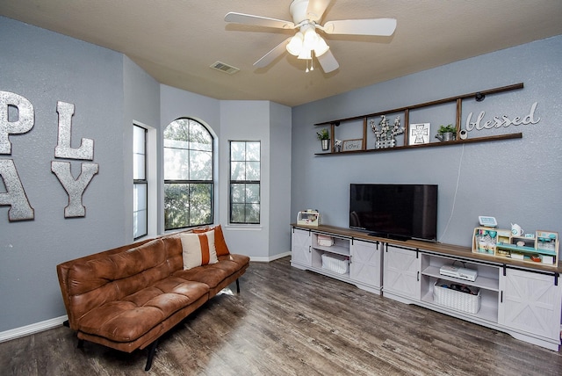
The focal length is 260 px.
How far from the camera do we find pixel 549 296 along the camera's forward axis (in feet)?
7.41

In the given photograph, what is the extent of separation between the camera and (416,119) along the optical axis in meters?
3.40

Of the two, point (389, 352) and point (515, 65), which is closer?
point (389, 352)

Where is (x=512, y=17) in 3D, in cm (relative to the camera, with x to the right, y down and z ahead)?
(199, -147, 220)

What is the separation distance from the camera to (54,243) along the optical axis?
2537 mm

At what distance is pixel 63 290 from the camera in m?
2.02

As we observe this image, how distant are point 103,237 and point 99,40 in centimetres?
209

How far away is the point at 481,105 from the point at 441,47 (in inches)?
32.1

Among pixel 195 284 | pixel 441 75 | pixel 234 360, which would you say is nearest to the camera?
pixel 234 360

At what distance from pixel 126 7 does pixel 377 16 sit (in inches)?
82.9

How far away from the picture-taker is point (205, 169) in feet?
14.9

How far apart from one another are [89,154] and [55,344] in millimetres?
1805

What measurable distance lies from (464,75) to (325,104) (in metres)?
2.00

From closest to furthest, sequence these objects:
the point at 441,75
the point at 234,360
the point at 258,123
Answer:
the point at 234,360, the point at 441,75, the point at 258,123

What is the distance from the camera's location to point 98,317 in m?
1.96

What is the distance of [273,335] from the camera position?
2459 mm

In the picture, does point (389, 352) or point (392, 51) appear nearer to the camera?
point (389, 352)

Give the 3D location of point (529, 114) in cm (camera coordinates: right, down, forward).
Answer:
(255, -75, 262)

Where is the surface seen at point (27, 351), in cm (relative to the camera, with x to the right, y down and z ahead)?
(-215, 139, 217)

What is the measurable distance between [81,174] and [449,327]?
4.11 meters

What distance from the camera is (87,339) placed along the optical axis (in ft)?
6.39

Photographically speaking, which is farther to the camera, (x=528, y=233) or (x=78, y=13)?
(x=528, y=233)

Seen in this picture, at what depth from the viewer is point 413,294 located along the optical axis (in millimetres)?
3037
